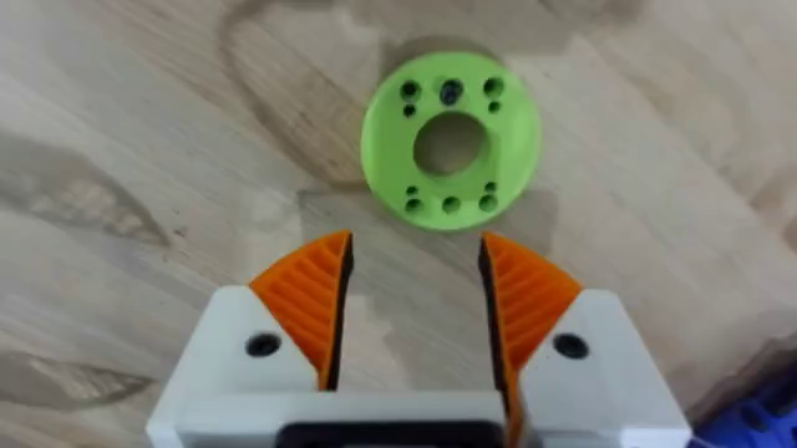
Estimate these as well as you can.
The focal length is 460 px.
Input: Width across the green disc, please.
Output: 8.7 centimeters
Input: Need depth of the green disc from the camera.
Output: 21.0 centimeters
